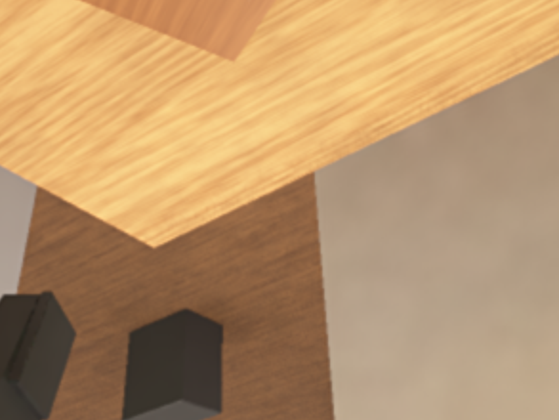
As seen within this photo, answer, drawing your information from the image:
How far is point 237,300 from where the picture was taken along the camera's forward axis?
1.952 metres

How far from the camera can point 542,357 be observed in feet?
2.013

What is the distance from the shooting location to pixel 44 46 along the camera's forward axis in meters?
0.411

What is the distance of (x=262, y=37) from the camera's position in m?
0.406

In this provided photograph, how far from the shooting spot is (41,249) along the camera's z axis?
169.7 centimetres

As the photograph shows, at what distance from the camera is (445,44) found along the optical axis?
41.1cm

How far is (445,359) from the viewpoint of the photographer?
0.677m

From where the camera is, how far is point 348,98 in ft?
1.468

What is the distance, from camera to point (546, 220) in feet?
2.214
